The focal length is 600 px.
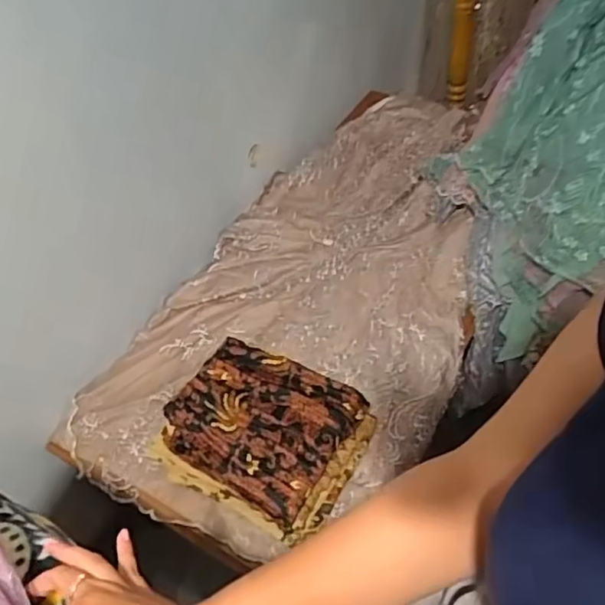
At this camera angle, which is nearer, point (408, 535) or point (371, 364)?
point (408, 535)

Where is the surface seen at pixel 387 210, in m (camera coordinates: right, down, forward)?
(0.187, -0.204, 1.331)

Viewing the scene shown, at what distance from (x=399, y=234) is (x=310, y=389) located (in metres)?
0.493

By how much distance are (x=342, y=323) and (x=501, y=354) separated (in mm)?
325

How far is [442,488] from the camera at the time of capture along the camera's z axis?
0.379m

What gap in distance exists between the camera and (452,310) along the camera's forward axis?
3.693 ft

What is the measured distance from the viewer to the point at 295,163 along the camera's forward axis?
4.760 ft

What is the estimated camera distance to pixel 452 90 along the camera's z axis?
1.788 meters

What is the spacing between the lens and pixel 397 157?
146.3cm

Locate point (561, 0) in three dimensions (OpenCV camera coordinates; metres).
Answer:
(0.496, -0.578, 1.154)

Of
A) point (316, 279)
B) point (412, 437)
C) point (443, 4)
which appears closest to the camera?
point (412, 437)

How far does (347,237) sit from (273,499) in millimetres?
640

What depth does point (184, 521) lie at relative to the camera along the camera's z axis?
932mm

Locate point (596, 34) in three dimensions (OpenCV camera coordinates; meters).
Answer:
(0.525, -0.478, 1.076)

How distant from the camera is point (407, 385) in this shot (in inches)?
41.41

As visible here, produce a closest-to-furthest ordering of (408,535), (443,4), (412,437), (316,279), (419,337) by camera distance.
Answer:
(408,535)
(412,437)
(419,337)
(316,279)
(443,4)

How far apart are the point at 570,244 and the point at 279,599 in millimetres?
883

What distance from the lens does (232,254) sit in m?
1.245

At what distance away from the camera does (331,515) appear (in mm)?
902

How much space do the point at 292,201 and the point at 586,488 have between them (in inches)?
43.45

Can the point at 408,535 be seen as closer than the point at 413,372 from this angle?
Yes

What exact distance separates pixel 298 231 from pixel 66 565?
0.935 meters
